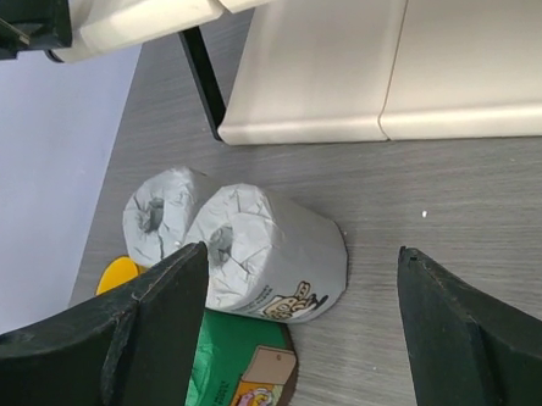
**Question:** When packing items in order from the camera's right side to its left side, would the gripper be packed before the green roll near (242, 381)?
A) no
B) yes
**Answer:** B

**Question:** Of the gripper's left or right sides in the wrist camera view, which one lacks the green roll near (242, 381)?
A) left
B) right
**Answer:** B

